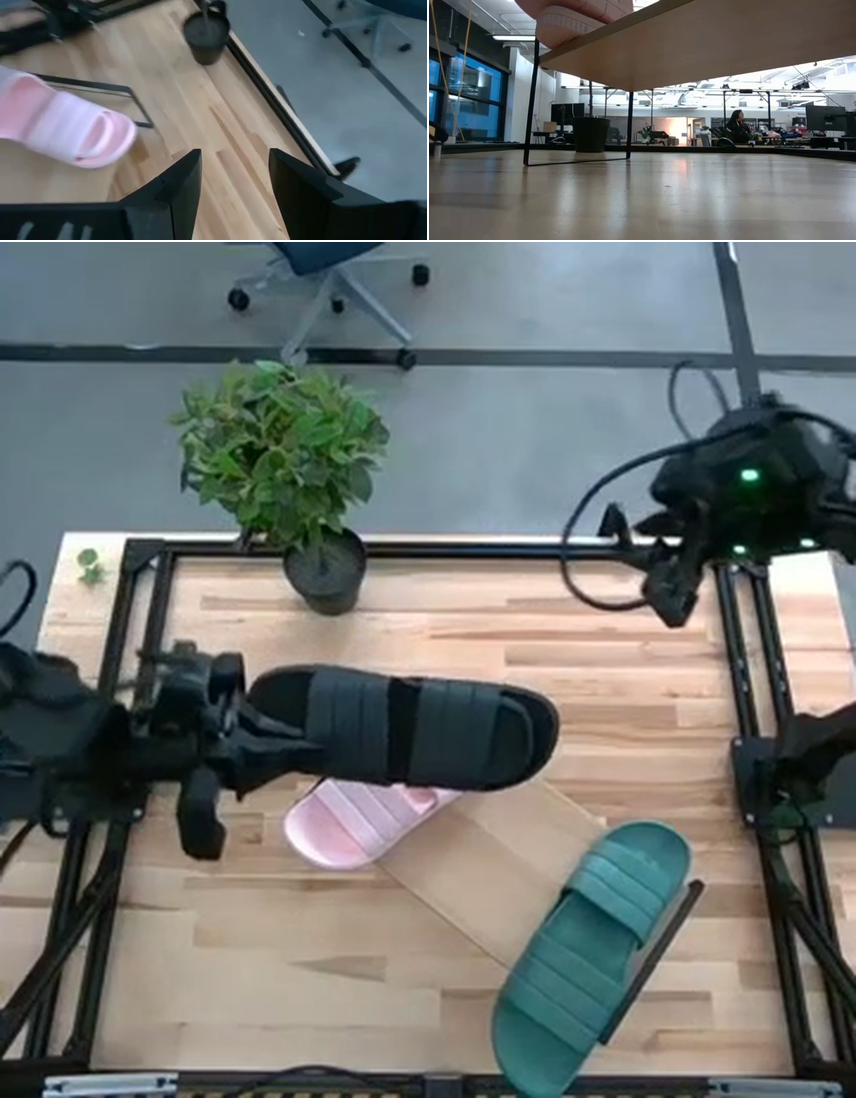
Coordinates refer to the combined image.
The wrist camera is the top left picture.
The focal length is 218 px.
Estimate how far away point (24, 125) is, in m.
0.31
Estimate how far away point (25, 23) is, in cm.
62.1
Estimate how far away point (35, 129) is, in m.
0.30
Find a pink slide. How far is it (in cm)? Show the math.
Location: (63, 126)
Endpoints: (47, 155), (71, 93)
Size in the image = √((71 - 47)² + (155 - 93)²) = 66 px
Actual size ≈ 9.5 cm
Depth = focal length × actual size / size in the image = 218 × 9.5 / 66 = 31.4 cm
